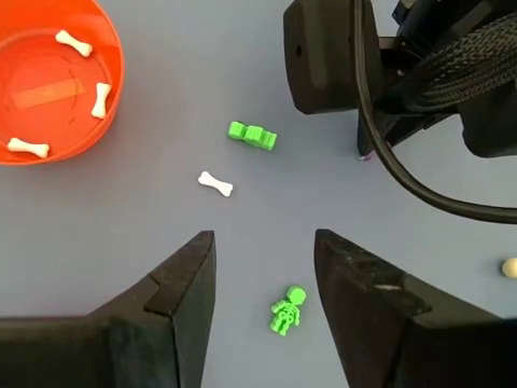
- Are you pointing at the white bone at pixel (213, 183) closely enough that the miss is under 2.5 cm?
- no
- With 20 cm more along my pointing direction, would I still be short of the white bone at pixel (213, 183)?
- no
